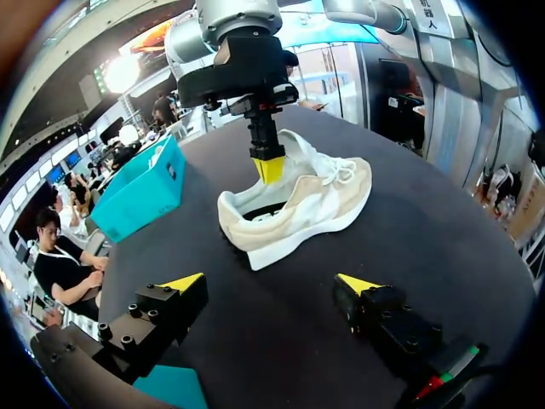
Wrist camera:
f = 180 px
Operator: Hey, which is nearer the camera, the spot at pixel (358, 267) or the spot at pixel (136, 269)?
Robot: the spot at pixel (358, 267)
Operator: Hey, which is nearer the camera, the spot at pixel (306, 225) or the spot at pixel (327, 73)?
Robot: the spot at pixel (306, 225)
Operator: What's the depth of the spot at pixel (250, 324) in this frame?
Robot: 21.1 cm
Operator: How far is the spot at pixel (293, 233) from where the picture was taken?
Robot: 25.2 cm
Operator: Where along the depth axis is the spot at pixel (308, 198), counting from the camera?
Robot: 22.8 cm
